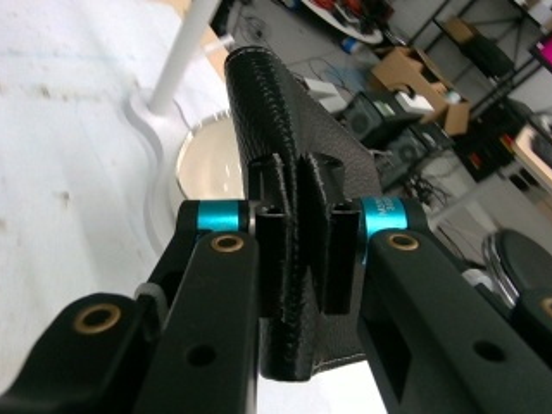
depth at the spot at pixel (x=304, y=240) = 0.106 metres.
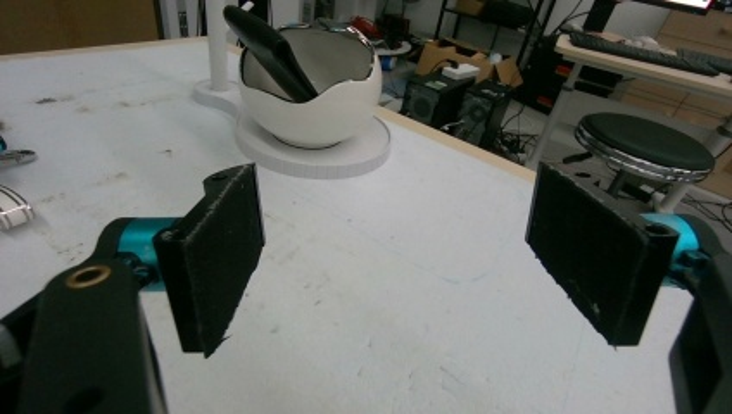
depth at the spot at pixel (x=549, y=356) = 0.231 metres.
